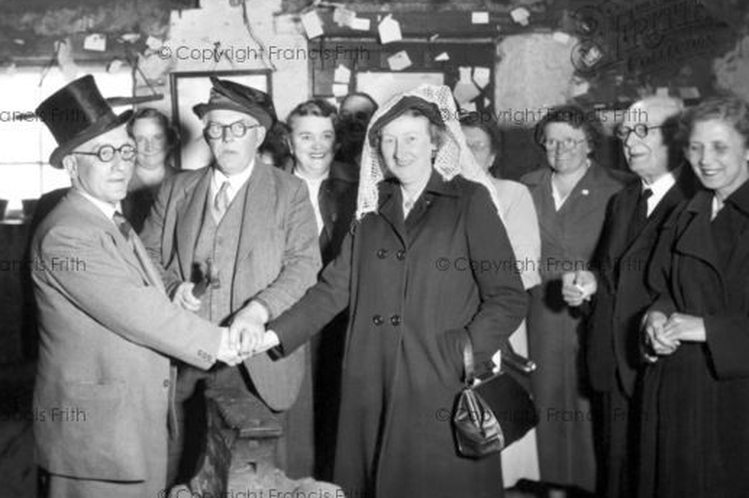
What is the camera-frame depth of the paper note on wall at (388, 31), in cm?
657.4
